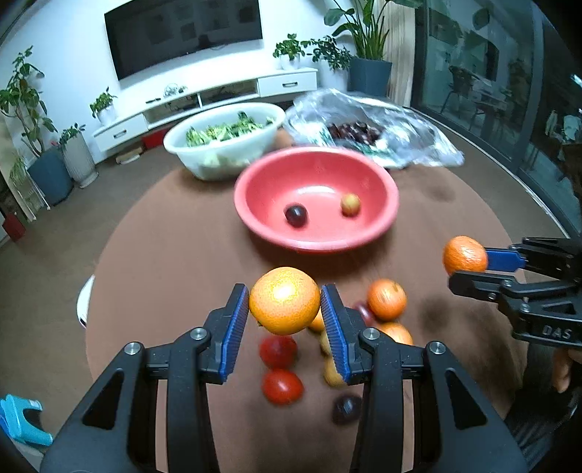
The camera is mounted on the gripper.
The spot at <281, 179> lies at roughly 32.5 centimeters from the camera.
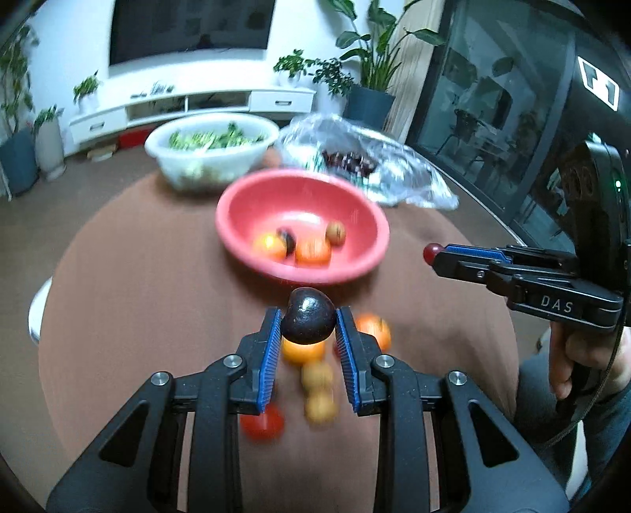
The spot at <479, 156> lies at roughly 196.6 centimeters from the camera.
